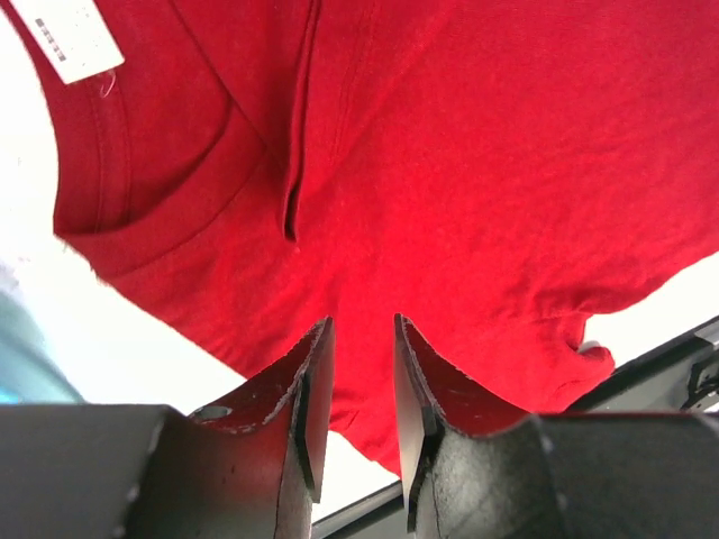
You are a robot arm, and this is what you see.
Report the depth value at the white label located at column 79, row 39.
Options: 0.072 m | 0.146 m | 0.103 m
0.146 m
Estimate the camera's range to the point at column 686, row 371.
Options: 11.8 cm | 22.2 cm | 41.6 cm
41.6 cm
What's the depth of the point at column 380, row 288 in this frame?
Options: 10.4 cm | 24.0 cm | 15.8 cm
24.0 cm
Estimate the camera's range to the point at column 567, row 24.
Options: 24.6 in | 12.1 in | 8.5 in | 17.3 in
8.5 in
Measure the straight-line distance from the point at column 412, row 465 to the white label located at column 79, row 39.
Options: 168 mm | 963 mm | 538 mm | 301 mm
168 mm
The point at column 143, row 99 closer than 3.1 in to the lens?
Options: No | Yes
No
